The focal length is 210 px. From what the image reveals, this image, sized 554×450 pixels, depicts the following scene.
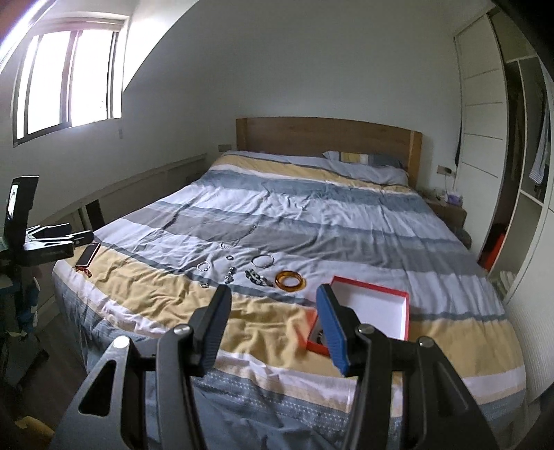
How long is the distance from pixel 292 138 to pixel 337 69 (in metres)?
0.865

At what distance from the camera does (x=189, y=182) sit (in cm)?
218.1

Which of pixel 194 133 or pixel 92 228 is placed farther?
pixel 194 133

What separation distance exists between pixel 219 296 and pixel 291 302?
42.1cm

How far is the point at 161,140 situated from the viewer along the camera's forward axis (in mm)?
1639

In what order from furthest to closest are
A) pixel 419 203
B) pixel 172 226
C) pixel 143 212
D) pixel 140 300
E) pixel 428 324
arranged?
pixel 419 203 → pixel 143 212 → pixel 172 226 → pixel 140 300 → pixel 428 324

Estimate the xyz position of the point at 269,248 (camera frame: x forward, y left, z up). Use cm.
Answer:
(70.0, 1.4, -5.1)

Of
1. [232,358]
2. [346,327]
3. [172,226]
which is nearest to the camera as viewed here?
[346,327]

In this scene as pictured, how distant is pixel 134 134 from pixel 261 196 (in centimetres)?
124.8

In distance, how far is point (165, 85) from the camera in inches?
57.01

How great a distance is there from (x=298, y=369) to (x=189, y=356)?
34.3cm

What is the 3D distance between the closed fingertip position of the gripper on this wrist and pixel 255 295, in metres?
0.401

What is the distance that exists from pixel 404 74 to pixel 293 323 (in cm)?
225.5

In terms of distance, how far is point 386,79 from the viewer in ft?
4.581

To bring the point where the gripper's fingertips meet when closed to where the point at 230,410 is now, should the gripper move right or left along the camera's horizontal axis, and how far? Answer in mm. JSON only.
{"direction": "left", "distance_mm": 71}

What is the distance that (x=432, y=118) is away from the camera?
1388mm

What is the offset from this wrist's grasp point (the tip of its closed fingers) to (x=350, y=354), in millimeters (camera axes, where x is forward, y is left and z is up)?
(-61, -28, -10)

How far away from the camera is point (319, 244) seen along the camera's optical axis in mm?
725

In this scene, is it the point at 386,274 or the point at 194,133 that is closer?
the point at 386,274

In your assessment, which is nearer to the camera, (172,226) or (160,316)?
(160,316)

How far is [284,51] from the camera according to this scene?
5.129 ft

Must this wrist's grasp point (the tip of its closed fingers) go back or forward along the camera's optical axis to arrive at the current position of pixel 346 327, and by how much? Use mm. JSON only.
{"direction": "back", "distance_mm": 49}

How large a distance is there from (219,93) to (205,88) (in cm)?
20.4

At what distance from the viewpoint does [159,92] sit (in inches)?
55.46

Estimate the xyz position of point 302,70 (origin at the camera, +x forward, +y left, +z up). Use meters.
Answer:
(1.613, -0.276, 1.588)

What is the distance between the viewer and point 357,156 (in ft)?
5.657

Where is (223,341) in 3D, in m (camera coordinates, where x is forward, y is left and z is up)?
(0.384, 0.103, -0.220)
